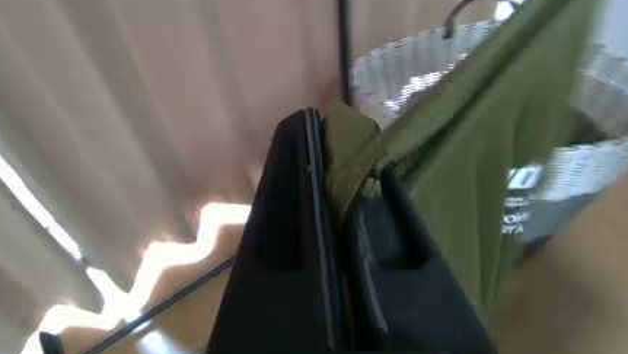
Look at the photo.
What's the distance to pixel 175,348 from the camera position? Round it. about 105 cm
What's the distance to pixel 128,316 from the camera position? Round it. about 109 cm
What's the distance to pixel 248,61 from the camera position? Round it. about 97 cm
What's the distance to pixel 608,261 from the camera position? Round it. about 111 cm
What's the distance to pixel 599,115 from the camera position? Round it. about 96 cm
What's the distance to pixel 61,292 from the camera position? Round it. about 100 cm
